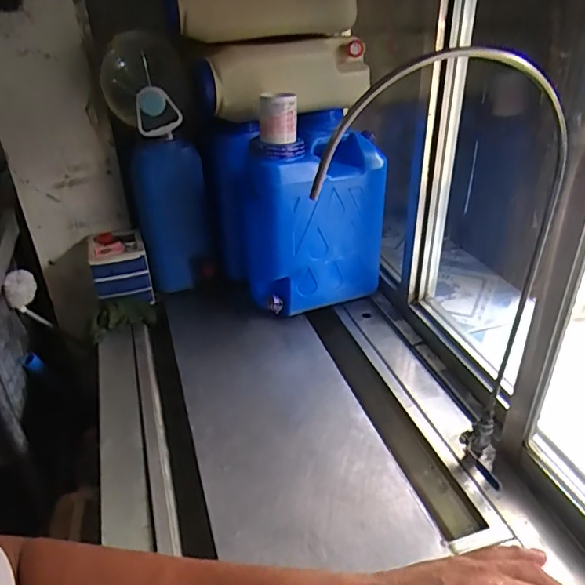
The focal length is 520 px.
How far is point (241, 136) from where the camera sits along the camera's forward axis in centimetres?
126.3

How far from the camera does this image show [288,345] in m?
1.180

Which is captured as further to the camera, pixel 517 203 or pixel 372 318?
pixel 517 203

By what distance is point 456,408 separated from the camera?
101.1cm

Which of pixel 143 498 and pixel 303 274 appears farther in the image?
pixel 303 274

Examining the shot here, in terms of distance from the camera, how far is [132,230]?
137.1 centimetres

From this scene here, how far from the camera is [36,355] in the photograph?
1.283 meters

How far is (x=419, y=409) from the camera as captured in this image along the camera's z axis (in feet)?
3.314

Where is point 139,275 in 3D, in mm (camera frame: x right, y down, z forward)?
(-378, -42, 1286)

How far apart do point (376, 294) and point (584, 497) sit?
0.688m

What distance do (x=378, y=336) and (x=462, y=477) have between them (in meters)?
0.418

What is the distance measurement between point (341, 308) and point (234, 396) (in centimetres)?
37.7

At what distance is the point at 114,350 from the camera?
1.202 metres

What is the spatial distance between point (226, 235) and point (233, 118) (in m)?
0.277

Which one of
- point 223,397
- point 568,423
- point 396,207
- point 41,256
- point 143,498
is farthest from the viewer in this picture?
point 396,207

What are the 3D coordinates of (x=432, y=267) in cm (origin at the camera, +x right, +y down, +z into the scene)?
(32.5, -5.9, 120.4)

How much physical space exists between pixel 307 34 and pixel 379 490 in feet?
3.517

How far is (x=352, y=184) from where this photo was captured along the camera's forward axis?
3.783 feet

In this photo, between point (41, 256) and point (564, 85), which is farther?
point (41, 256)

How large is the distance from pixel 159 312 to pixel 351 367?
1.711ft

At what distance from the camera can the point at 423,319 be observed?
1.233 m

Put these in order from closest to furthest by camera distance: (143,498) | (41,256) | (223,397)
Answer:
(143,498), (223,397), (41,256)

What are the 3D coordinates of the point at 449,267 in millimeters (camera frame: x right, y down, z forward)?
(439, -69, 1451)
